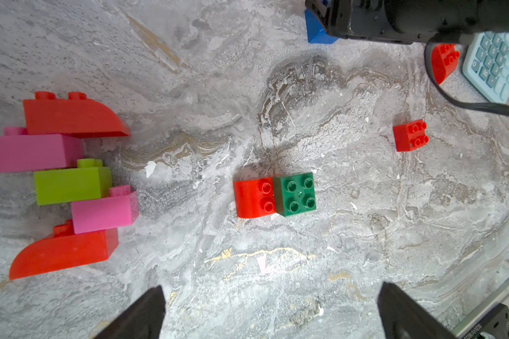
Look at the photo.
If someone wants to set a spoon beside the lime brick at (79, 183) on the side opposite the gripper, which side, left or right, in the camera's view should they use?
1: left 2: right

1

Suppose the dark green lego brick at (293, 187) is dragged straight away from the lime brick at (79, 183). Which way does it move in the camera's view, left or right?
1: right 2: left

1

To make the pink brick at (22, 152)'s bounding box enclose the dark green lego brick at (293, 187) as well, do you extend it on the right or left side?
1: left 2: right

2

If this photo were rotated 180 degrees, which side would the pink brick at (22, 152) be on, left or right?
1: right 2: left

1

